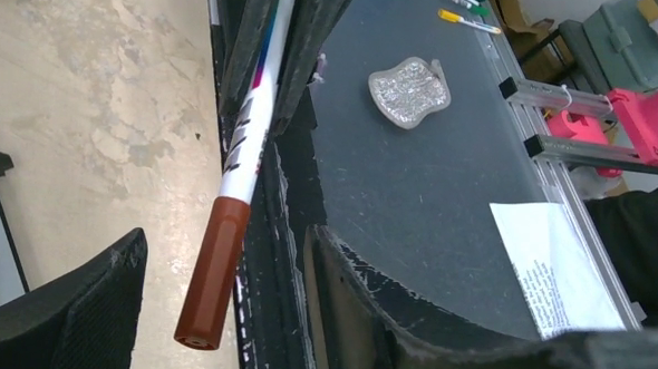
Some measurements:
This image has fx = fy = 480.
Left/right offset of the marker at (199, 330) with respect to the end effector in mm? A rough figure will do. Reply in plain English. 8 millimeters to the left or so.
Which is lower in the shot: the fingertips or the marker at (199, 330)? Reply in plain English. The marker at (199, 330) is lower in the shot.
